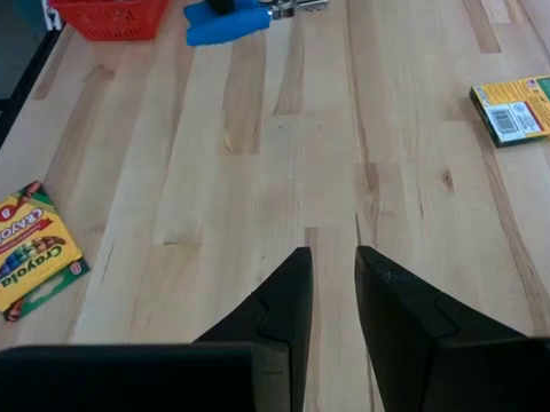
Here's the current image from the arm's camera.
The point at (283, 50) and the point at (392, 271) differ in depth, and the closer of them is the point at (392, 271).
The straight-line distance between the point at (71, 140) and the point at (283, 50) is 25.3 cm.
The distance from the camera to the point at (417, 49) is 41.4 cm.
